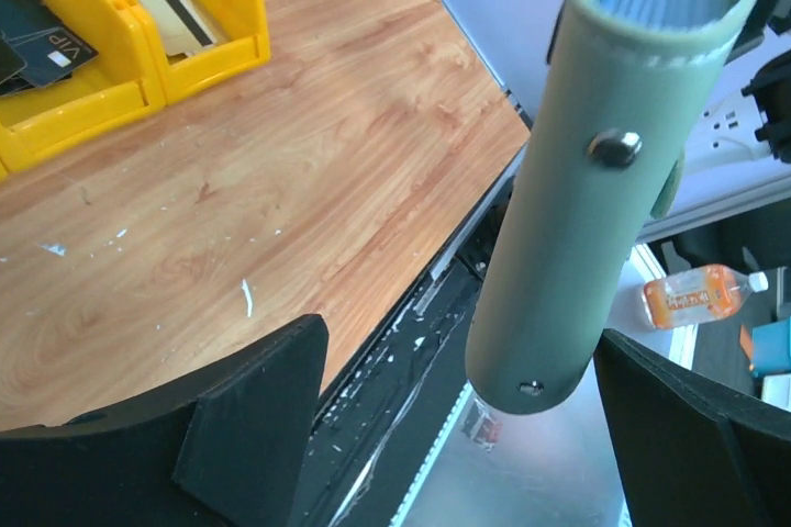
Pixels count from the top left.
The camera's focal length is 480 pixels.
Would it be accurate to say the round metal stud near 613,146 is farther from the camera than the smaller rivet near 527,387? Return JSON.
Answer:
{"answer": "no"}
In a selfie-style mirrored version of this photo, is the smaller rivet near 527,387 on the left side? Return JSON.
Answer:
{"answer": "yes"}
